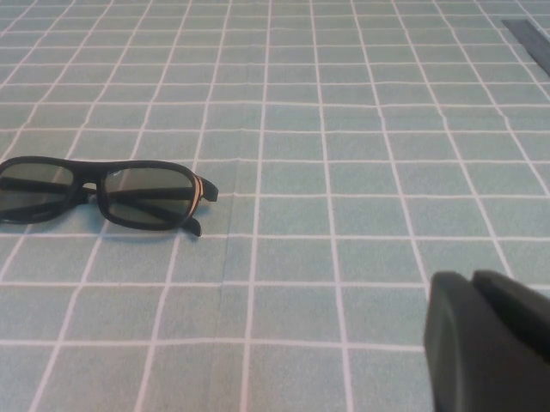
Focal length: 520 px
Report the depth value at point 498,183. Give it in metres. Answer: The camera is separated from point 498,183 by 0.367 m.
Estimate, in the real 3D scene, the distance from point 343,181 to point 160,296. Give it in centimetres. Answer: The actual distance between point 343,181 and point 160,296 is close to 15.5 cm.
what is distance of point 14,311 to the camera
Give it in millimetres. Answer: The distance between the lens and point 14,311 is 293 mm.
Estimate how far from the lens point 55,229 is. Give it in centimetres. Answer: Point 55,229 lies at roughly 34.5 cm from the camera.
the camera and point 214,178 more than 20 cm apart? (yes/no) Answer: Yes.
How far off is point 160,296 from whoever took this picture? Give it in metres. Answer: The camera sees point 160,296 at a depth of 0.298 m.
